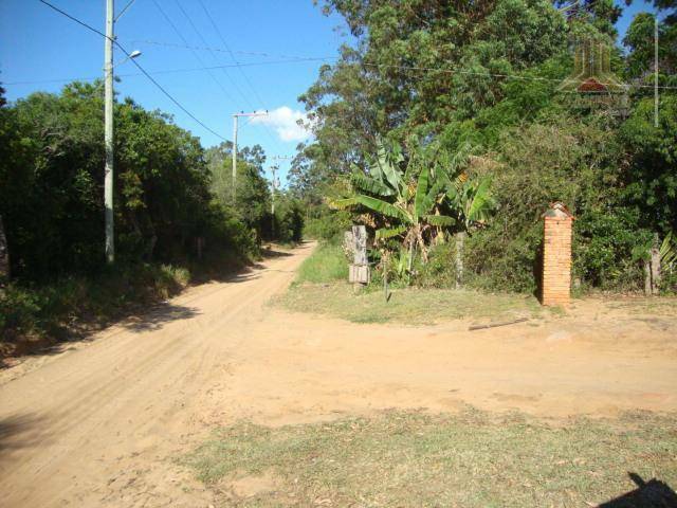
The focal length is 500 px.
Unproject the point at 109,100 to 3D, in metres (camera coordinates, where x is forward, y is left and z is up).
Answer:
(13.78, 6.28, 4.22)

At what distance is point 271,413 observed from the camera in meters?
5.82

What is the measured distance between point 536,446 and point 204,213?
20.3m

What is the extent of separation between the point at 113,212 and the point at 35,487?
11.4 metres

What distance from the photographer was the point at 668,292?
10945 millimetres

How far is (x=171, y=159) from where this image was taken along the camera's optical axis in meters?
17.2

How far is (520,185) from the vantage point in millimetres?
12648

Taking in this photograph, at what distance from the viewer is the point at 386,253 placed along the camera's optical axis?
14.6 m

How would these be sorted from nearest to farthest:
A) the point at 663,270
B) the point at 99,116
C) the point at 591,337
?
the point at 591,337 → the point at 663,270 → the point at 99,116

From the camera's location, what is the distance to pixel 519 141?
13492 mm

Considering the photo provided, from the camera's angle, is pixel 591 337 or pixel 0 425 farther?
pixel 591 337

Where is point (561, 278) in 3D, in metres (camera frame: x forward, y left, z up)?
(10.44, -4.62, -0.52)

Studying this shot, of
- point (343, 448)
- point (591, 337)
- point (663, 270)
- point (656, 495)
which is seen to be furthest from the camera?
point (663, 270)

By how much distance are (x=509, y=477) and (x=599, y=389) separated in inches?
110

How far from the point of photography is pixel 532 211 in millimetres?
12242

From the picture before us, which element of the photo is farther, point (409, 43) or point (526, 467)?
point (409, 43)

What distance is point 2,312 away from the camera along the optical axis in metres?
8.77

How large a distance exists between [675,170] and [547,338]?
212 inches

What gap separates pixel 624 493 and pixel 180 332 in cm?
857

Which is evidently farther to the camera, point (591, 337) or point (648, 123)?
point (648, 123)

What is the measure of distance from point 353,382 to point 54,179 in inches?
420

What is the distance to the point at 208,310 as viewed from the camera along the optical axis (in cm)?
1309

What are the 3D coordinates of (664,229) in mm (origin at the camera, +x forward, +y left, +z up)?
(11305, -7340, 559)
